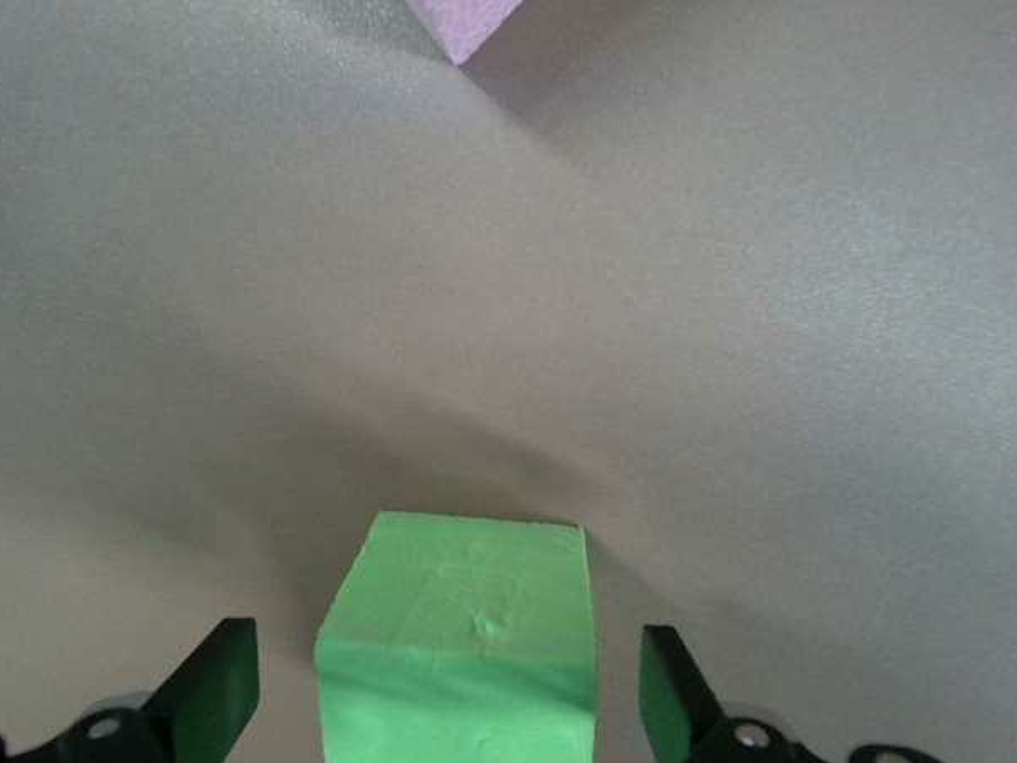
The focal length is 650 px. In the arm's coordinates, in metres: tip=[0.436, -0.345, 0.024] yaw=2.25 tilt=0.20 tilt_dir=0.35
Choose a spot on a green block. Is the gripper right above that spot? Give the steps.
Green block: at (454, 654)
Where the gripper would land: (450, 656)
Error right in the image ~ 0.005 m
Error up in the image ~ 0.020 m
Image right, in the arm's axes = (cos(yaw), sin(yaw)) = (cos(2.25), sin(2.25)) = (-0.628, 0.778)
Image up, in the arm's axes = (-sin(yaw), cos(yaw)) = (-0.778, -0.628)
Move = error right * image right + error up * image up = 0.005 * (-0.628, 0.778) + 0.020 * (-0.778, -0.628) = (-0.019, -0.009) m
New position = tip + move = (0.436, -0.345) + (-0.019, -0.009) = (0.417, -0.354) m
Length of the move = sqrt((-0.019)**2 + (-0.009)**2) = 0.021 m
Lined up (within 0.02 m)? 0.021 >= 0.02, so no
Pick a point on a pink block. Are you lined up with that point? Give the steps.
Pink block: at (454, 26)
Where the gripper would land: (450, 656)
Error right in the image ~ 0.005 m
Error up in the image ~ 0.148 m
Image right, in the arm's axes = (cos(yaw), sin(yaw)) = (cos(2.25), sin(2.25)) = (-0.628, 0.778)
Image up, in the arm's axes = (-sin(yaw), cos(yaw)) = (-0.778, -0.628)
Move = error right * image right + error up * image up = 0.005 * (-0.628, 0.778) + 0.148 * (-0.778, -0.628) = (-0.118, -0.089) m
New position = tip + move = (0.436, -0.345) + (-0.118, -0.089) = (0.318, -0.434) m
Length of the move = sqrt((-0.118)**2 + (-0.089)**2) = 0.148 m
Lined up (within 0.02 m)? 0.148 >= 0.02, so no
